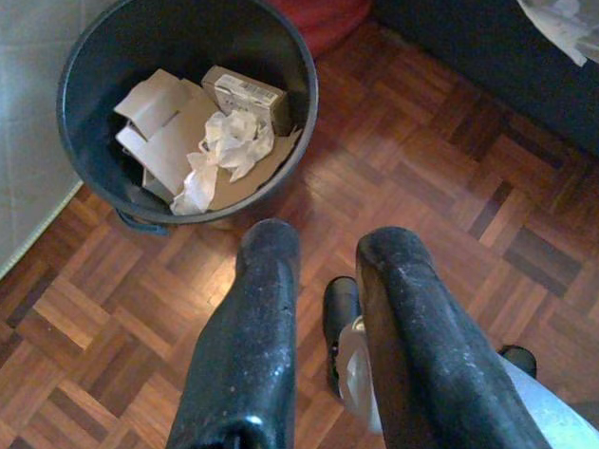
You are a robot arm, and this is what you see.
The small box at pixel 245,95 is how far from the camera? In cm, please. ~55.3 centimeters.
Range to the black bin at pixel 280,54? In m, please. ~0.491 meters.
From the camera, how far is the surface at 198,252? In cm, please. ~67.3 centimeters.
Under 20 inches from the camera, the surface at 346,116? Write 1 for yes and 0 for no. 0
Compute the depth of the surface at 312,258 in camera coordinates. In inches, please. ~26.2 inches.
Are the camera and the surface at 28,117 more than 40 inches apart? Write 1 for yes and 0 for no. 0
